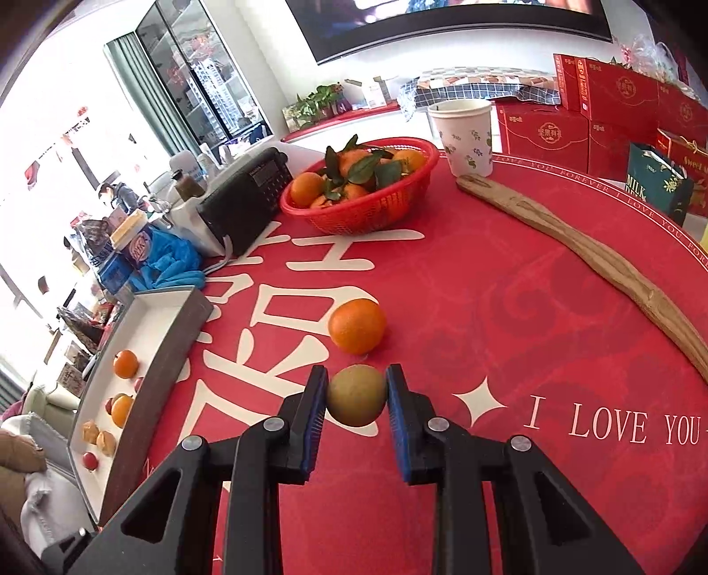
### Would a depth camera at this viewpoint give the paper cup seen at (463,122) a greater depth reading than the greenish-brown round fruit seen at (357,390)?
Yes.

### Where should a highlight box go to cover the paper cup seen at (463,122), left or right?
Right.

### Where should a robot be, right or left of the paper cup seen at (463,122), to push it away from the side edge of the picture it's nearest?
Right.

